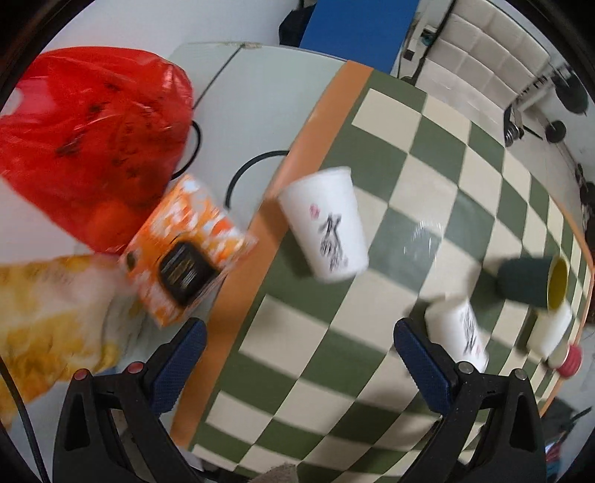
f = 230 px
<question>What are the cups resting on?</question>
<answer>They are on a green and cream checkered surface with an orange-brown border.</answer>
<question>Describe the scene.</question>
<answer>A gripper with dark blue pads reaches over a checkered mat holding several cups, some upright and some lying down. Brightly coloured bags and packets sit to the left on a pale surface. A chair is visible in the upper right.</answer>
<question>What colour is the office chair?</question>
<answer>The office chair is white.</answer>
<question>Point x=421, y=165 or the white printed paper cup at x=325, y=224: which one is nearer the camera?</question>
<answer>The white printed paper cup at x=325, y=224.</answer>
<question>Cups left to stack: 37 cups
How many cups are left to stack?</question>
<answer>There are 37 cups left to stack.</answer>
